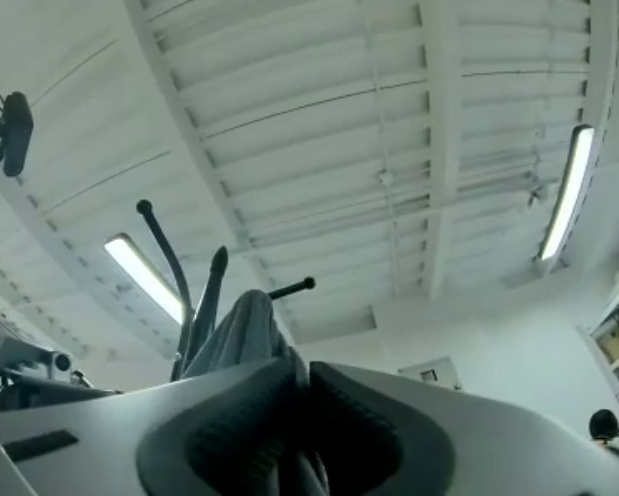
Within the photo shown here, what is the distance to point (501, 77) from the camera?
1159mm

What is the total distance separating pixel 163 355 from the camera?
272.1 cm

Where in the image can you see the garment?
[245,333]

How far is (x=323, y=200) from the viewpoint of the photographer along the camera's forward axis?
169.7 cm

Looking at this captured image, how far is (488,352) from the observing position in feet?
5.776

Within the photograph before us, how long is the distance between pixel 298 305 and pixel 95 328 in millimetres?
2734

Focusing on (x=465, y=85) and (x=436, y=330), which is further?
(x=436, y=330)

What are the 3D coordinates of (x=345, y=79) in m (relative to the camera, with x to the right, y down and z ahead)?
(0.195, -0.918, 1.199)

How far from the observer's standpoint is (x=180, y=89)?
45.70 inches

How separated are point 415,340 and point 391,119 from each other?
1781mm

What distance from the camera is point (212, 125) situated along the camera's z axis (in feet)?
4.310

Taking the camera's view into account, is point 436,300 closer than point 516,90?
No

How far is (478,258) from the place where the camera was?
2203 mm

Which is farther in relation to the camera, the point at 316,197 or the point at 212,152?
the point at 316,197

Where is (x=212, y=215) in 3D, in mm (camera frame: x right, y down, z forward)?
(-603, -198, 1490)

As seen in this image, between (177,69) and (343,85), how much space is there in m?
0.921

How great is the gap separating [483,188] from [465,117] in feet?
2.041

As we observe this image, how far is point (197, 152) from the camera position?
130.4 centimetres
